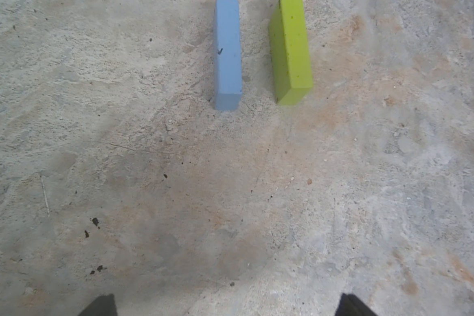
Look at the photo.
Measuring the lime green wood block seen at <293, 77>'s sideways offset from the gripper along the camera's left-to-right axis, is it negative or positive? positive
A graduated filter darkens the photo progressively toward its top edge. Which of the lime green wood block seen at <293, 77> or the light blue block seen at <228, 9> gets darkened more? the light blue block
